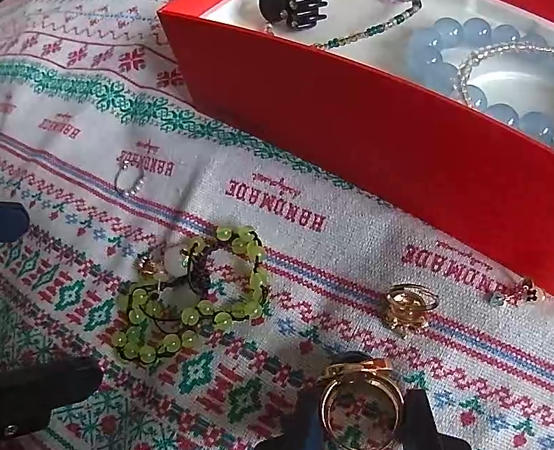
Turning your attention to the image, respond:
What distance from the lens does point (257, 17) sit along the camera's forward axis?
170 millimetres

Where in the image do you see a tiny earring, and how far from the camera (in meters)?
[517, 292], 0.125 meters

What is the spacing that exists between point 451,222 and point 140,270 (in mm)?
118

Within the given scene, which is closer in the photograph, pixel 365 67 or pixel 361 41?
pixel 365 67

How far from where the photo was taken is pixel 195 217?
0.171m

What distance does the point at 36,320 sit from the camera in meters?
0.163

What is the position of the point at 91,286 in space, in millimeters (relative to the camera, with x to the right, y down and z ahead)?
(-78, 22, 165)

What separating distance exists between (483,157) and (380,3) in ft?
0.312

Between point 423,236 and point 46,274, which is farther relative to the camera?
point 46,274

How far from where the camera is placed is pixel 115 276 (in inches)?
6.56

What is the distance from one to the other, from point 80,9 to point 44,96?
3.59 inches

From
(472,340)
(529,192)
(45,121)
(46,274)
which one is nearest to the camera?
(529,192)

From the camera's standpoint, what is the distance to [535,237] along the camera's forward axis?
11.3 centimetres

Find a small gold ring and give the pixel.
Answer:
[410, 303]

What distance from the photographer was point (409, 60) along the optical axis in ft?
0.459

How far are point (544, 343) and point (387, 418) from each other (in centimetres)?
5.8

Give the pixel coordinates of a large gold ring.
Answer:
[360, 407]

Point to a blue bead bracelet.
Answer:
[517,102]

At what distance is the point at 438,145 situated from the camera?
11.6 centimetres

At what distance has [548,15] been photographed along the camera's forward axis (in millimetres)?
140

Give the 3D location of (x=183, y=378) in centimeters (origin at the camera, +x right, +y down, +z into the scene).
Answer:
(-3.4, 5.1, 13.9)
